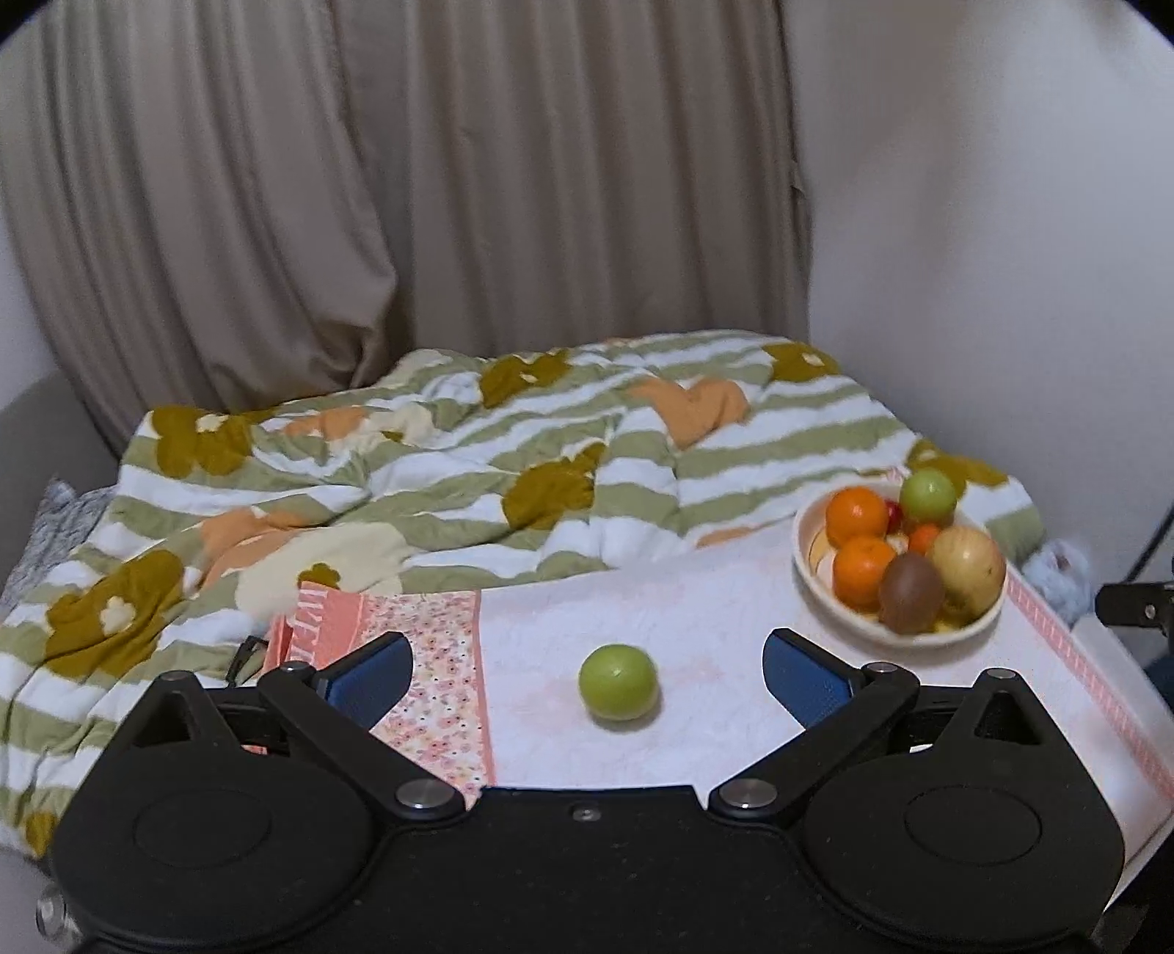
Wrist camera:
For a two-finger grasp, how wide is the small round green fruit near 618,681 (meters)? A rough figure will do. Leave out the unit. 0.05
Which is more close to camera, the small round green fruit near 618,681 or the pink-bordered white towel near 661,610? small round green fruit
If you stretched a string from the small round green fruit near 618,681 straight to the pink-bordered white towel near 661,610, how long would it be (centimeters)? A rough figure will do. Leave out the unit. 11
